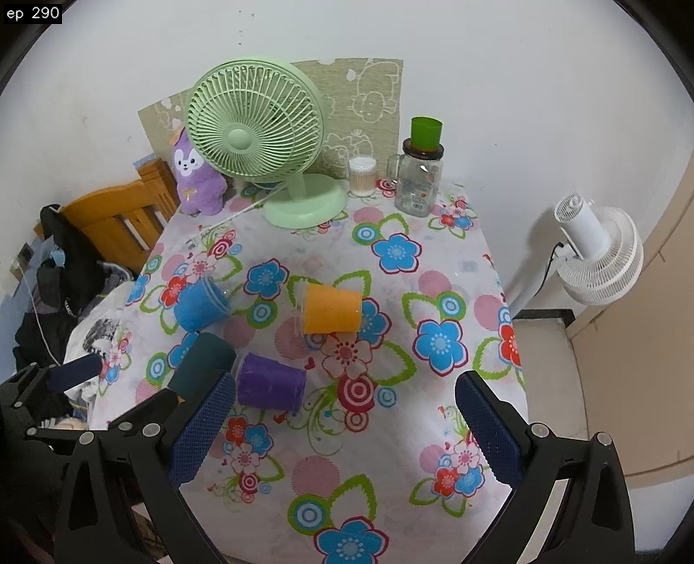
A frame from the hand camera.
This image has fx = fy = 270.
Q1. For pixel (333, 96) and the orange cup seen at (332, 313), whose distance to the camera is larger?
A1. Pixel (333, 96), it's more distant.

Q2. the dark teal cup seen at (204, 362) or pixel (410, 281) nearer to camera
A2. The dark teal cup seen at (204, 362), it seems.

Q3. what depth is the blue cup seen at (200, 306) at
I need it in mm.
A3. I'd estimate 339 mm.

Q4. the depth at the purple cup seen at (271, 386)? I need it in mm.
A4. It's roughly 272 mm from the lens.

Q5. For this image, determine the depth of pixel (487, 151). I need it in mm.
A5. Roughly 478 mm from the viewpoint.

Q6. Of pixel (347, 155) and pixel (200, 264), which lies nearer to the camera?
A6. Pixel (200, 264) sits closer.

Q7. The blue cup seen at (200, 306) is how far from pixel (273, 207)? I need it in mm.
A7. About 262 mm apart.

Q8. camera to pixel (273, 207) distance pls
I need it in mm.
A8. About 504 mm from the camera.

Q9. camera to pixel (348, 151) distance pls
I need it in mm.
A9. About 519 mm from the camera.

